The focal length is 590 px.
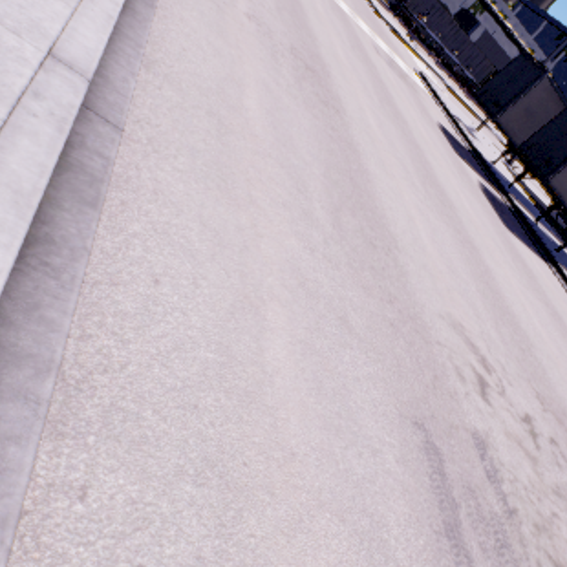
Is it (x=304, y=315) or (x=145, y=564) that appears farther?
(x=304, y=315)

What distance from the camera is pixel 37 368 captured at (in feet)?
10.5

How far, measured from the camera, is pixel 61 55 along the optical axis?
17.1 ft

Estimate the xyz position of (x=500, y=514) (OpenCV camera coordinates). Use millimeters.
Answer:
(2079, 2228, 5226)

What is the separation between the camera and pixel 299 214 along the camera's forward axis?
706 centimetres

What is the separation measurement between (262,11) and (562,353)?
10.2 m

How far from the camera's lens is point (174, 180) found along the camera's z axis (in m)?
5.66

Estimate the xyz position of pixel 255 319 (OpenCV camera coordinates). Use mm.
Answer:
(-190, 299, 4898)

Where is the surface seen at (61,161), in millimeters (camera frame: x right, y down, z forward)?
(-1499, -843, 4589)

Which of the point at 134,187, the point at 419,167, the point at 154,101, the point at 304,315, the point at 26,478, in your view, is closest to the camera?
the point at 26,478

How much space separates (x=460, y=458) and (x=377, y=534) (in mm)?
1873

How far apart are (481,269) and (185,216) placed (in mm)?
8122

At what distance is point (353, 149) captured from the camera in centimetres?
1114

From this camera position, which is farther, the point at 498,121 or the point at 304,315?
the point at 498,121

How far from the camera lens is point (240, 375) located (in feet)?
14.0

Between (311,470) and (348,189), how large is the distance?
5.87 metres

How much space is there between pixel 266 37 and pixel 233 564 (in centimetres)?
1127

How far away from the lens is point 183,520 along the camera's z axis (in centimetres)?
314

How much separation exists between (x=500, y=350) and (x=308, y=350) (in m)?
4.94

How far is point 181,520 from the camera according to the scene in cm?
314

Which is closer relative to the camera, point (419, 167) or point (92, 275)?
point (92, 275)

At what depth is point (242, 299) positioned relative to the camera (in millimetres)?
4984

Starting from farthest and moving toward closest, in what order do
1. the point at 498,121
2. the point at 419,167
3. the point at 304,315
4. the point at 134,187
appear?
the point at 498,121 → the point at 419,167 → the point at 304,315 → the point at 134,187
